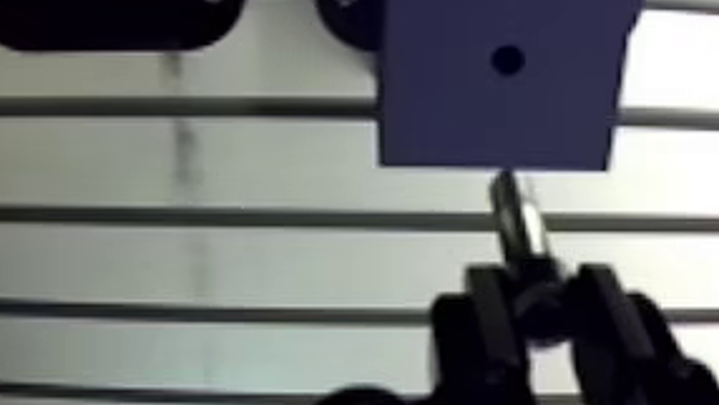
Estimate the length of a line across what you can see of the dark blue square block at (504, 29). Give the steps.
Actual span: about 7.4 cm
Endpoints: (382, 26), (628, 33)
Span in the image = sqrt((628 - 382)^2 + (33 - 26)^2) = 246 px
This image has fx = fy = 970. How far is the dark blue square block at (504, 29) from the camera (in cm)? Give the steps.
Distance from the camera = focal length * actual span / span in the image = 970 * 7.4 / 246 = 29.2 cm
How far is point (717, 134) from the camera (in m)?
0.378
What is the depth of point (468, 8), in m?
0.277
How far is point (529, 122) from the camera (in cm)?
29.5
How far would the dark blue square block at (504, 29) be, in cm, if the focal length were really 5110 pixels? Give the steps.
Distance from the camera = focal length * actual span / span in the image = 5110 * 7.4 / 246 = 153.7 cm
